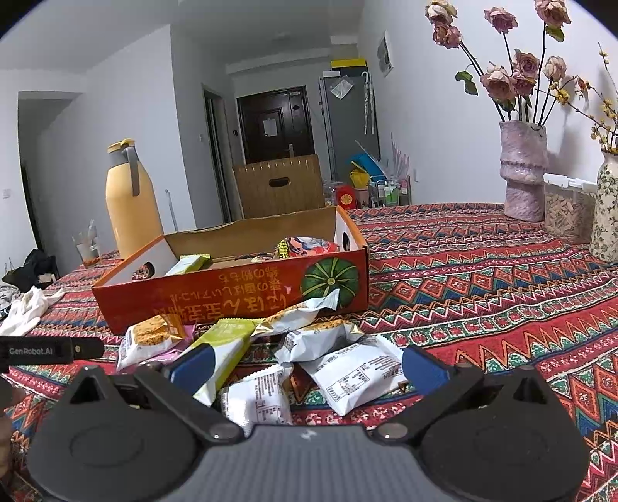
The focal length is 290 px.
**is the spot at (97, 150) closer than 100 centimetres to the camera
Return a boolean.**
false

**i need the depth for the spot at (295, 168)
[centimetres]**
I'd estimate 123.6 centimetres.

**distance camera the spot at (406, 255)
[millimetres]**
Roughly 422 millimetres from the viewpoint.

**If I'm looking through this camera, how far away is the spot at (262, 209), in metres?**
It's roughly 1.227 metres from the lens.

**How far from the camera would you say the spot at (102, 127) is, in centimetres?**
I'd estimate 224.9 centimetres.

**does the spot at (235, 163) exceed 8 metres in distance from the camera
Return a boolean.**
false

